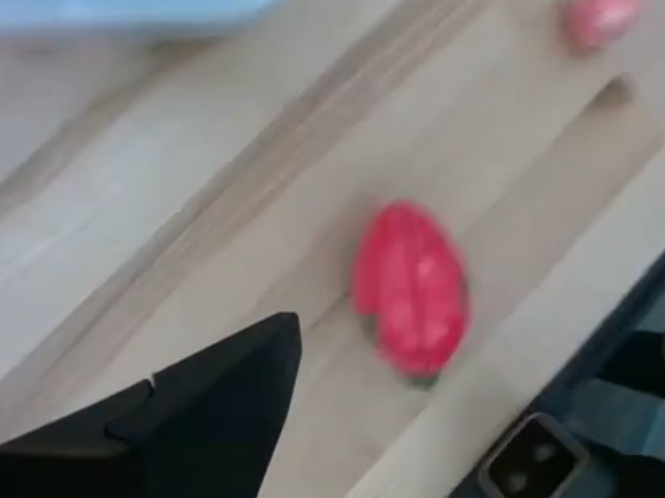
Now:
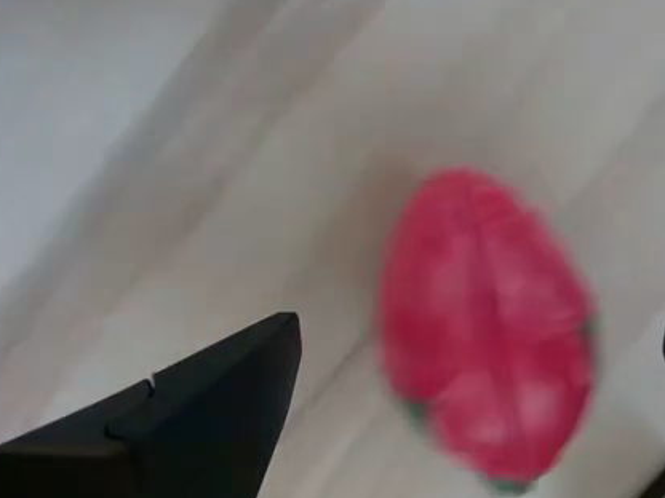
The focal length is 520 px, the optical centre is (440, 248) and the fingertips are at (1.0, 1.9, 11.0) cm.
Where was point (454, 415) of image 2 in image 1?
[392, 337]
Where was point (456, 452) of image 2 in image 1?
[391, 357]
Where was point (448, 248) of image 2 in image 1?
[395, 244]
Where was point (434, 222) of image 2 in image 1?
[388, 230]
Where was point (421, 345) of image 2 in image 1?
[378, 297]
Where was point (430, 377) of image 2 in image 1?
[381, 314]
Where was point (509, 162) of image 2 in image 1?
[434, 200]
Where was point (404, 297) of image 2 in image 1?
[369, 271]
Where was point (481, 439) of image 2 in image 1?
[405, 350]
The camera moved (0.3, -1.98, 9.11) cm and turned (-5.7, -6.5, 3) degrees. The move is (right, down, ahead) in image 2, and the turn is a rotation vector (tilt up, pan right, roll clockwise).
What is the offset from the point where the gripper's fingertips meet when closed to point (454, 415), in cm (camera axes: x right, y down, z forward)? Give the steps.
In image 1: (392, 337)
Lens distortion: small
Corrected for the turn = (392, 337) rotated by (5.7, 6.5, -3) degrees = (455, 285)
Parallax in y = 285 − 415 = -130 px
Pixels from centre = 285 − 248 = 37 px
Depth = (focal length × move down − pixels from centre × move ahead) ÷ parallax = (520 × (-1.98) − 37 × 9.11) ÷ (-130) = (-1029.6 − 337.07) ÷ (-130) = -1366.67 ÷ (-130) = 10.5 cm
Right of the camera = (x − centre x) × depth ÷ focal length = (454 − 440) × 10.5 ÷ 520 = 0.3 cm
Down from the camera = (y − centre y) × depth ÷ focal length = (415 − 248) × 10.5 ÷ 520 = 3.4 cm
From the fingertips = (right, down, depth) − fingertips = (0.3, 3.4, 10.5) − (1.0, 1.9, 11.0) = (-0.7, 1.5, -0.5) cm
Between the fingers? maybe
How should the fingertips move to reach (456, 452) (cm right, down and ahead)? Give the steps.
In image 1: (391, 357)
Lens distortion: small
Corrected for the turn = (391, 357) rotated by (5.7, 6.5, -3) degrees = (455, 304)
Parallax in y = 304 − 452 = -148 px
Pixels from centre = 304 − 248 = 56 px
Depth = (focal length × move down − pixels from centre × move ahead) ÷ parallax = (520 × (-1.98) − 56 × 9.11) ÷ (-148) = (-1029.6 − 510.16) ÷ (-148) = -1539.76 ÷ (-148) = 10.4 cm
Right of the camera = (x − centre x) × depth ÷ focal length = (456 − 440) × 10.4 ÷ 520 = 0.3 cm
Down from the camera = (y − centre y) × depth ÷ focal length = (452 − 248) × 10.4 ÷ 520 = 4.1 cm
From the fingertips = (right, down, depth) − fingertips = (0.3, 4.1, 10.4) − (1.0, 1.9, 11.0) = (-0.7, 2.2, -0.6) cm
Between the fingers? no
